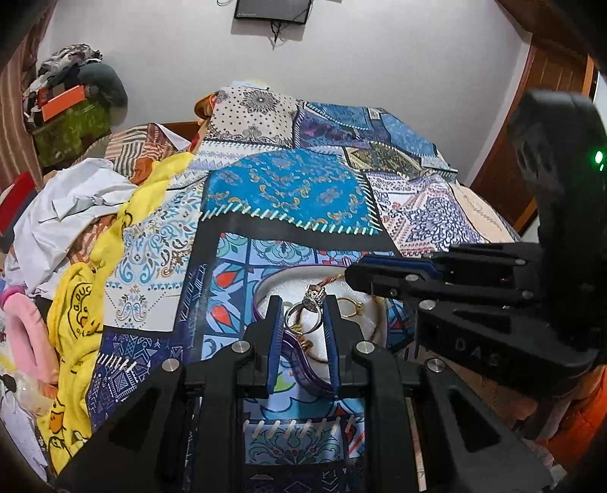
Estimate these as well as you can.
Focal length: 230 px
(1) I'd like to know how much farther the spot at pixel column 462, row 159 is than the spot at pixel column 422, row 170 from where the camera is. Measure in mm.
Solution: The spot at pixel column 462, row 159 sits 1208 millimetres further back.
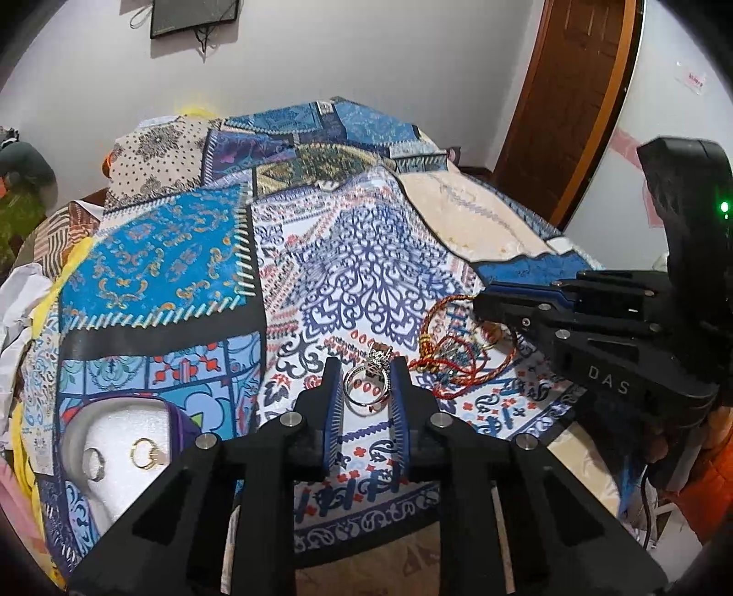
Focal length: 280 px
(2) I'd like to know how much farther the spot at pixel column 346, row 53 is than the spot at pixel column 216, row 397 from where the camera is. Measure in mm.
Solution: The spot at pixel column 346, row 53 sits 870 millimetres further back.
